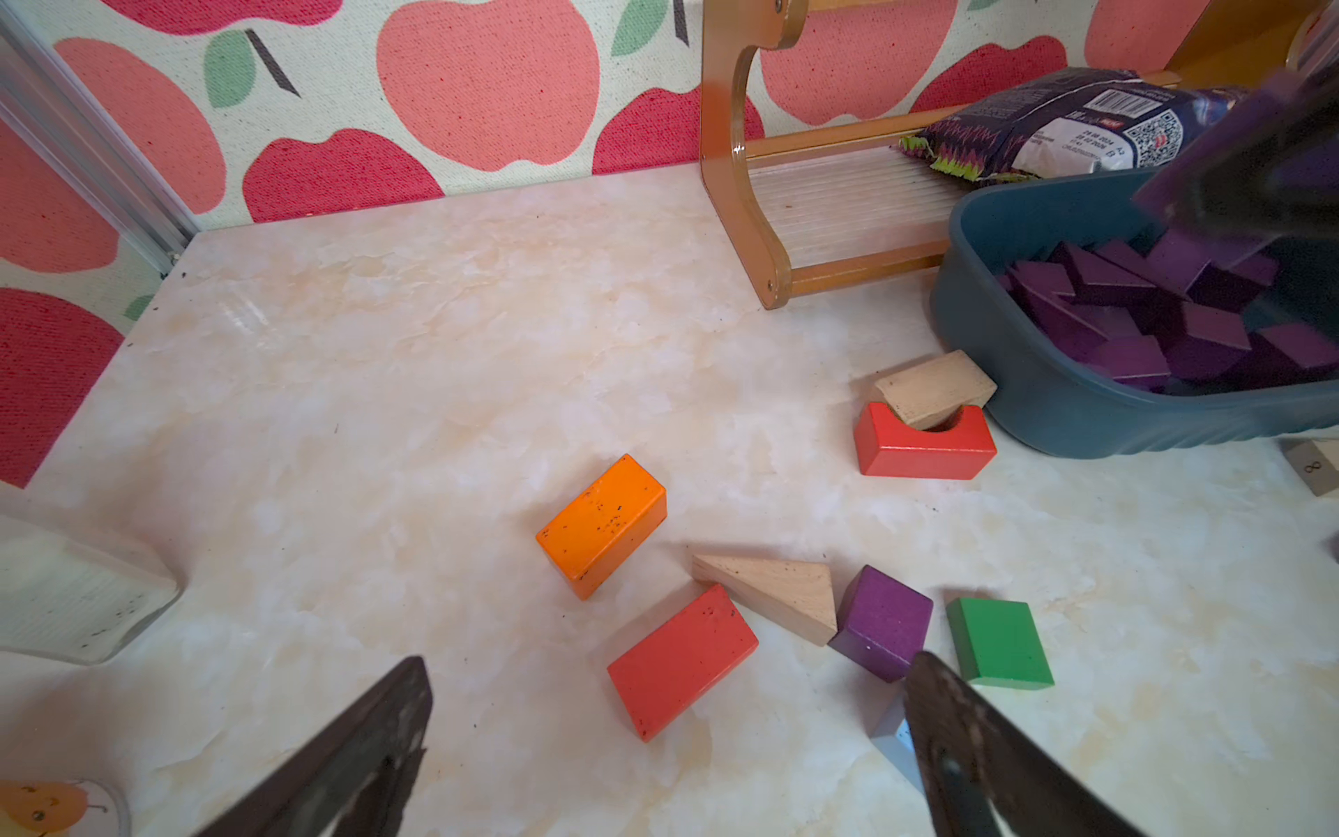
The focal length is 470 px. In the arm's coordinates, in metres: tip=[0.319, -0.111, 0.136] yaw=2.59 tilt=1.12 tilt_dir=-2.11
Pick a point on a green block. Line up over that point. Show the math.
Green block: at (999, 641)
Spot straight below the gripper: (673, 734)
Offset right in the image ≈ 0.138 m
Offset up in the image ≈ 0.028 m
Image right, in the arm's axes = (cos(yaw), sin(yaw)) = (cos(2.59), sin(2.59)) = (-0.852, 0.524)
Image up, in the arm's axes = (-sin(yaw), cos(yaw)) = (-0.524, -0.852)
Move = offset right × image right + offset up × image up = 0.138 × (-0.852, 0.524) + 0.028 × (-0.524, -0.852) = (-0.132, 0.048) m
Target = tip + move = (0.319, -0.111) + (-0.132, 0.048) = (0.187, -0.063) m
Distance to move = √((-0.132)² + 0.048²) = 0.140 m
Lined up to begin with (within 0.02 m)? 0.140 ≥ 0.02, so no
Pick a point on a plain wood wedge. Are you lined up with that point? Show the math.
Plain wood wedge: at (775, 591)
Spot straight below the gripper: (673, 734)
Offset right in the image ≈ 0.045 m
Offset up in the image ≈ 0.045 m
Image right, in the arm's axes = (cos(yaw), sin(yaw)) = (cos(2.59), sin(2.59)) = (-0.852, 0.524)
Image up, in the arm's axes = (-sin(yaw), cos(yaw)) = (-0.524, -0.852)
Move = offset right × image right + offset up × image up = 0.045 × (-0.852, 0.524) + 0.045 × (-0.524, -0.852) = (-0.062, -0.015) m
Target = tip + move = (0.319, -0.111) + (-0.062, -0.015) = (0.257, -0.126) m
Distance to move = √((-0.062)² + (-0.015)²) = 0.064 m
Lined up (within 0.02 m)? 0.064 ≥ 0.02, so no
